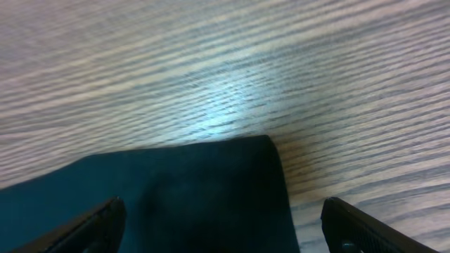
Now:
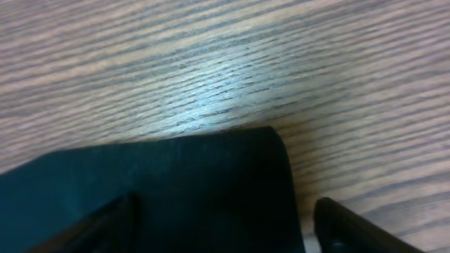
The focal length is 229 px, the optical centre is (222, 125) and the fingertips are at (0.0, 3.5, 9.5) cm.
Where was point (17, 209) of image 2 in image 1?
[60, 202]
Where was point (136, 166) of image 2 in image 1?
[157, 167]
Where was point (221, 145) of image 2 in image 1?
[226, 151]
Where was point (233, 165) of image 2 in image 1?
[236, 167]
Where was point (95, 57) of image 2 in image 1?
[123, 79]
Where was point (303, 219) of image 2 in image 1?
[295, 213]
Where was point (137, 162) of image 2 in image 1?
[158, 164]
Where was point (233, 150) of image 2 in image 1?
[236, 155]
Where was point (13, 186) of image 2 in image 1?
[57, 183]
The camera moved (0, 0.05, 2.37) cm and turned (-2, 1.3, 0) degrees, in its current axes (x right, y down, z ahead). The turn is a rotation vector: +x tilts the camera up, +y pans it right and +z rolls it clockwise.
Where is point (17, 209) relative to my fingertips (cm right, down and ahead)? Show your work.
Match in image 1: (60, 202)
Lens distortion: small
Corrected for the turn = (60, 202) rotated by (2, -1.3, 0) degrees = (54, 194)
Parallax in x = 54 - 17 = 37 px
Pixels from centre = 54 - 222 = -168 px
Depth = (focal length × move right - pixels from centre × move ahead) / parallax = (229 × 0 - (-168) × 2.37) / 37 = (0 - (-398.16)) / 37 = 398.16 / 37 = 10.8 cm
Right of the camera = (x - centre x) × depth / focal length = (17 - 222) × 10.8 / 229 = -9.7 cm
Down from the camera = (y - centre y) × depth / focal length = (209 - 125) × 10.8 / 229 = 4.0 cm
From the fingertips = (right, down, depth) - fingertips = (-9.7, 4.0, 10.8) - (0.0, 3.5, 9.5) = (-9.7, 0.5, 1.3) cm
Between the fingers? no
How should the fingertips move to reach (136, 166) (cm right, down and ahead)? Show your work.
Match in image 1: (157, 167)
Lens distortion: small
Corrected for the turn = (157, 167) rotated by (2, -1.3, 0) degrees = (152, 159)
Parallax in x = 152 - 136 = 16 px
Pixels from centre = 152 - 222 = -70 px
Depth = (focal length × move right - pixels from centre × move ahead) / parallax = (229 × 0 - (-70) × 2.37) / 16 = (0 - (-165.9)) / 16 = 165.9 / 16 = 10.4 cm
Right of the camera = (x - centre x) × depth / focal length = (136 - 222) × 10.4 / 229 = -3.9 cm
Down from the camera = (y - centre y) × depth / focal length = (166 - 125) × 10.4 / 229 = 1.9 cm
From the fingertips = (right, down, depth) - fingertips = (-3.9, 1.9, 10.4) - (0.0, 3.5, 9.5) = (-3.9, -1.6, 0.9) cm
Between the fingers? maybe
